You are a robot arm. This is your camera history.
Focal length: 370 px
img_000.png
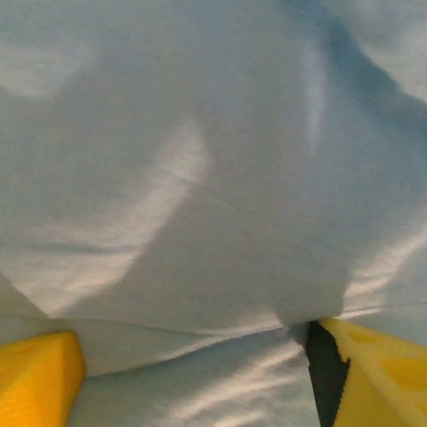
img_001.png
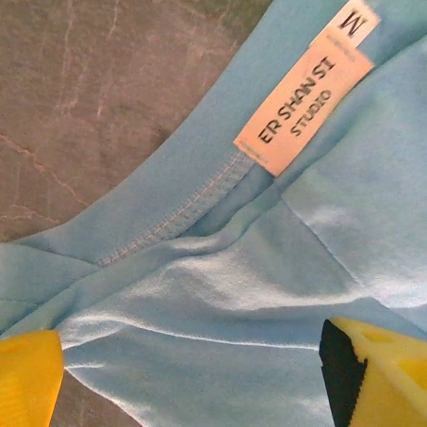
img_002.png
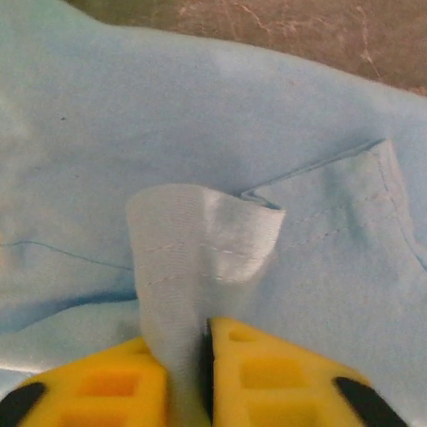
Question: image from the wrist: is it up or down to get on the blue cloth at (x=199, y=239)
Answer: That's a move up.

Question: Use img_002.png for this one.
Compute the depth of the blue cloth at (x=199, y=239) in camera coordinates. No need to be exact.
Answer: The depth is 4 in.

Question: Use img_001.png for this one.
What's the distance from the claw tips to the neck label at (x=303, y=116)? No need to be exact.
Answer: Distance is 3 in.

